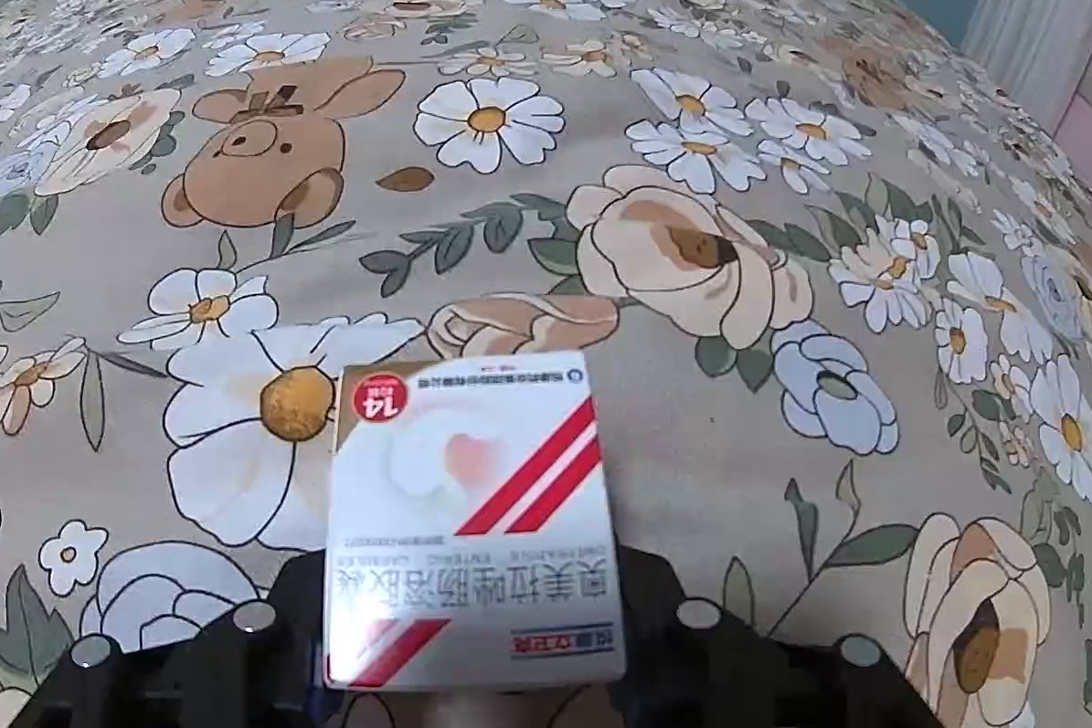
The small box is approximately 43 mm in width.
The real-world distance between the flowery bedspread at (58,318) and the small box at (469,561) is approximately 172 mm.
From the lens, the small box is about 79 mm away.
